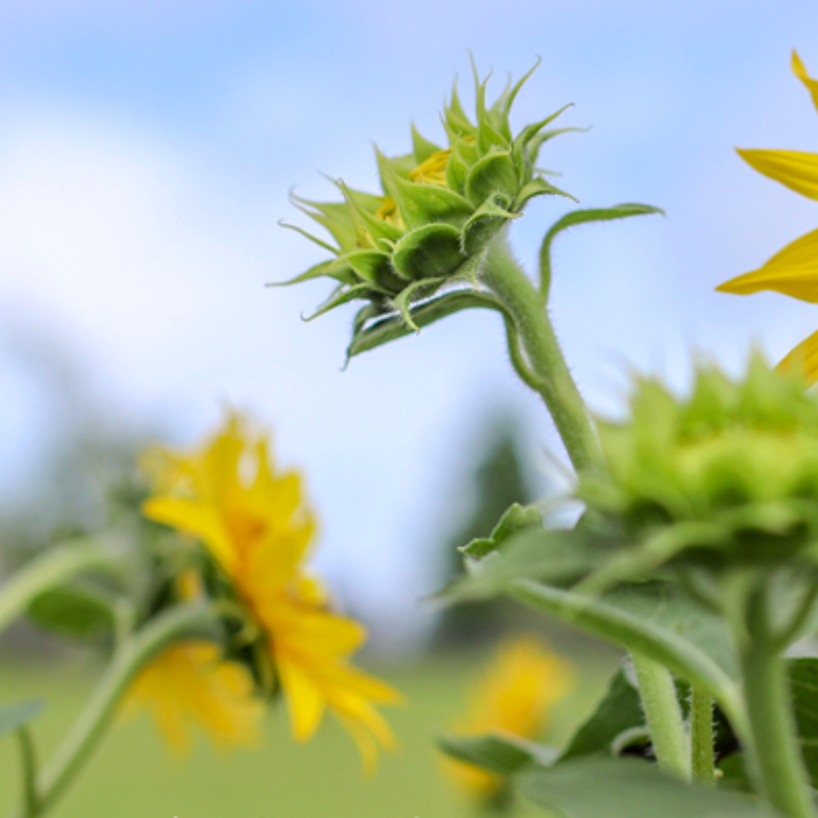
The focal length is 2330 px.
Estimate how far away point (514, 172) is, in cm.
62.0
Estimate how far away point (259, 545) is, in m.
0.825
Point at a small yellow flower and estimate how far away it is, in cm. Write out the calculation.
Position in the image: (274, 576)
Opposite edges: (201, 450), (371, 758)
Span in pixels = sqrt((371 - 201)**2 + (758 - 450)**2) = 352 px
True span ~ 12.6 cm
Distance from the camera = focal length * true span / span in pixels = 2330 * 12.6 / 352 = 83.4 cm
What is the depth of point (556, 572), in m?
0.443
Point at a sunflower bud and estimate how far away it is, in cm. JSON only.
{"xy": [746, 469], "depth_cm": 43.6}
